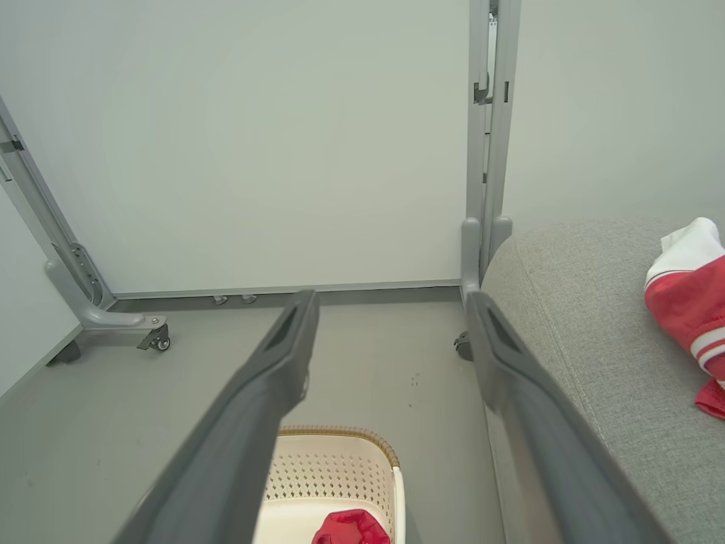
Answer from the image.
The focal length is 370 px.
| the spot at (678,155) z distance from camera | 26.8 in |
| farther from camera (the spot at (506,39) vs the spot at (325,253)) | the spot at (325,253) |
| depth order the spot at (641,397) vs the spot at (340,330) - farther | the spot at (340,330) |
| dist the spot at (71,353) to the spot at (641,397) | 45.5 in |
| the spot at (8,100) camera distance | 30.2 in |
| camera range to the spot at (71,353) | 36.8 in |
